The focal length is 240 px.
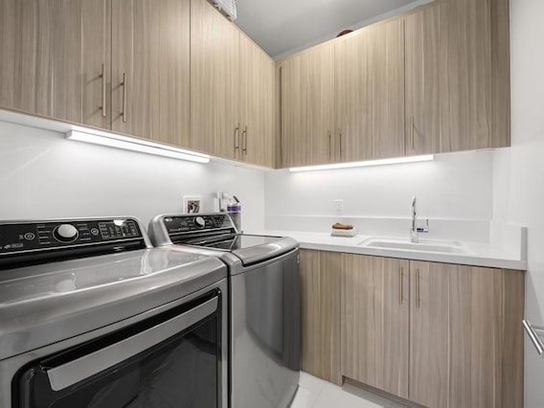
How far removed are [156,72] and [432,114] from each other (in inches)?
65.2

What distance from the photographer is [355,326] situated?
61.0 inches

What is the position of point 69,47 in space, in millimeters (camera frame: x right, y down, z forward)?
(-776, -599, 927)

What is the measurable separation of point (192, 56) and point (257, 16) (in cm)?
105

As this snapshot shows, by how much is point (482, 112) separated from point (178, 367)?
6.56ft

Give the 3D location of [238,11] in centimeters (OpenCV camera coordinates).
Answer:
(-28, -160, 203)

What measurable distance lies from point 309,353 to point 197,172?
4.98 ft

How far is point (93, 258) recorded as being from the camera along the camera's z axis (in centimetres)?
98

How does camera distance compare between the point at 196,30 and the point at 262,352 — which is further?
the point at 196,30

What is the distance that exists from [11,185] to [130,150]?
546 millimetres

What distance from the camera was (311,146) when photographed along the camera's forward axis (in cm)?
204

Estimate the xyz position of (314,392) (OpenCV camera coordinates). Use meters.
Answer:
(0.27, 1.20, 1.57)

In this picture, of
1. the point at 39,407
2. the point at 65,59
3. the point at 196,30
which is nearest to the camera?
the point at 39,407

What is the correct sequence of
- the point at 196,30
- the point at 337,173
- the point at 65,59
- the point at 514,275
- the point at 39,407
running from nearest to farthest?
the point at 39,407, the point at 65,59, the point at 514,275, the point at 196,30, the point at 337,173

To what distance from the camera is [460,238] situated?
1723 mm

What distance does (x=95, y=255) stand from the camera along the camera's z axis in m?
1.03

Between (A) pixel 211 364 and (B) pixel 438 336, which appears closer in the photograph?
(A) pixel 211 364

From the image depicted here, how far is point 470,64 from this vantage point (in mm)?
1485

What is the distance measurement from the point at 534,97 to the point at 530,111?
8 centimetres

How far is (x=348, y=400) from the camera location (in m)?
1.50

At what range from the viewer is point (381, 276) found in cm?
147

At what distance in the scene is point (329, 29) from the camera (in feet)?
7.39

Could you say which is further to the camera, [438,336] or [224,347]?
[438,336]
